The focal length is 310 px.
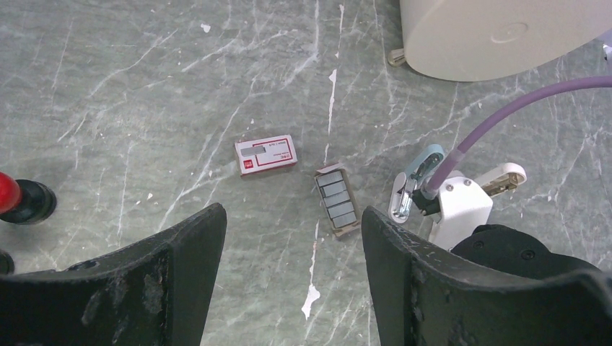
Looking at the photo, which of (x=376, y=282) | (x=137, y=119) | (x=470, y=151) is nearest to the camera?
(x=376, y=282)

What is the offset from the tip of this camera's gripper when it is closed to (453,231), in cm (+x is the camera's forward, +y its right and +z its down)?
(11.2, 13.1, 3.0)

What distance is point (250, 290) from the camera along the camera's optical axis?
0.343 metres

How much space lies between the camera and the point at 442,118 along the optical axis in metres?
0.483

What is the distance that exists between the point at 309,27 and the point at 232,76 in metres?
0.141

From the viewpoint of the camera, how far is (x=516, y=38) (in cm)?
38.0

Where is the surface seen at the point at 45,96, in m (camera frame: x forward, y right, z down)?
(0.323, -0.273, -0.083)

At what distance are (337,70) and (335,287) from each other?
0.961 ft

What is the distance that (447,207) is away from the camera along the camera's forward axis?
24.8 centimetres

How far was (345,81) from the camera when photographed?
1.450ft

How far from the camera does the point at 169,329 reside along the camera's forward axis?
8.8 cm

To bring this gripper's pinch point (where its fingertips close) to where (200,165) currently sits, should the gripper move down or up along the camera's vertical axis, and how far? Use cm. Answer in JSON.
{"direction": "up", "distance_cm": 2.8}

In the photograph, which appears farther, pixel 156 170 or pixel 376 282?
pixel 156 170

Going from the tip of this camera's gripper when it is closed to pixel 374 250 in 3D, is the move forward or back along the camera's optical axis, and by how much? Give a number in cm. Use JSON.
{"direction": "back", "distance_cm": 2.7}

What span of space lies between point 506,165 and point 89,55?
1.604ft

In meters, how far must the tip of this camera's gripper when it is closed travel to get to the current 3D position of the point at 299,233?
0.231

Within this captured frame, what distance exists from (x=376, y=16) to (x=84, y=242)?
0.491 meters

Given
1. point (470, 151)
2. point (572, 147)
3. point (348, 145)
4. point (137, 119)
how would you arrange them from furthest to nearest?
point (572, 147) → point (470, 151) → point (348, 145) → point (137, 119)

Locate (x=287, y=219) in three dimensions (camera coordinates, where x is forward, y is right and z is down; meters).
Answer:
(0.374, -0.021, 0.053)

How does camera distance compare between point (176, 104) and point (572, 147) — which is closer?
point (176, 104)

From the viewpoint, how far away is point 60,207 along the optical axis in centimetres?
30.6

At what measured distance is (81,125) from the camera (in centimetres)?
32.8

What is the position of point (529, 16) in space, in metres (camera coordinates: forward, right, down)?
(0.340, 0.247, -0.175)

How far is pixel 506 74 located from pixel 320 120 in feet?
0.974

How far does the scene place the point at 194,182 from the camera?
350 millimetres

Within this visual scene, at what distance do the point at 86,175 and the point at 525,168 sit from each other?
62.7 centimetres
